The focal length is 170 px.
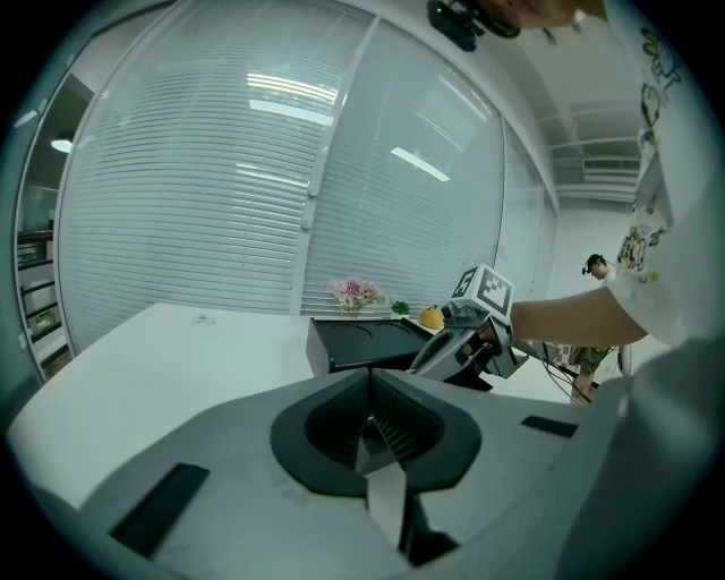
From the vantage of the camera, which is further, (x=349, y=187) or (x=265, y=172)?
(x=349, y=187)

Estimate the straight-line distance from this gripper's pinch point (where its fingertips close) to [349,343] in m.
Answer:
0.176

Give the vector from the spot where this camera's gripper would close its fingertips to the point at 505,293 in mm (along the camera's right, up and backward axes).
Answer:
(188, 45, -88)

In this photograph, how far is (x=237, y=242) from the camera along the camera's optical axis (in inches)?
15.88

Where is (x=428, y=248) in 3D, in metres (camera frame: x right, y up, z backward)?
(0.268, 0.164, -0.678)

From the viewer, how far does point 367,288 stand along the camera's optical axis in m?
0.536

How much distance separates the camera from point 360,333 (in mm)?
327

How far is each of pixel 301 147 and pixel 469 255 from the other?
34.09 inches

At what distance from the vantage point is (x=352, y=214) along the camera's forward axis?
52.7 centimetres

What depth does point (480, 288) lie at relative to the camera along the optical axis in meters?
0.200

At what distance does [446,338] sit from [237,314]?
1.661 ft

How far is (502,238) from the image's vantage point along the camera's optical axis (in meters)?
0.906

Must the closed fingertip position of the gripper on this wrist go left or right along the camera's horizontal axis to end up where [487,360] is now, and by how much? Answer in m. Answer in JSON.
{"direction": "right", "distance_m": 0.167}

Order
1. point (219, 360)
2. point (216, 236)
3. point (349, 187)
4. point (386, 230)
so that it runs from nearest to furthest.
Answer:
point (219, 360), point (216, 236), point (349, 187), point (386, 230)

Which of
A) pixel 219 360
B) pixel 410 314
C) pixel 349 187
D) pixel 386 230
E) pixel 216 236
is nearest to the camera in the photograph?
pixel 219 360

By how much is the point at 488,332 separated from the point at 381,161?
23.97 inches

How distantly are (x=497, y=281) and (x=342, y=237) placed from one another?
1.452 ft

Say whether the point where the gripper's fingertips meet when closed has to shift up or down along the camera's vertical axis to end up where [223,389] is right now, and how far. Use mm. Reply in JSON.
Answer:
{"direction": "down", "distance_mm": 94}

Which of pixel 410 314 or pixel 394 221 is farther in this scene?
pixel 410 314

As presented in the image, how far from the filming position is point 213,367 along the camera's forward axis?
0.212 meters

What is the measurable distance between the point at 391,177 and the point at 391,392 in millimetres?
652

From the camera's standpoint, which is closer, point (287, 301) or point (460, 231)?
point (287, 301)

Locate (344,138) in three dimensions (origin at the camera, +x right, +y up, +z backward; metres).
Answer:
(-0.064, 0.488, -0.452)

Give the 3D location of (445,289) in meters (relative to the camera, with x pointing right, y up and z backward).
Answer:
(0.390, -0.008, -0.775)

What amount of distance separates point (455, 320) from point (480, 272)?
0.080 m

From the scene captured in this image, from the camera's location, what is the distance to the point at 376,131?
0.484m

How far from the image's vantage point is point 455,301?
24.3 cm
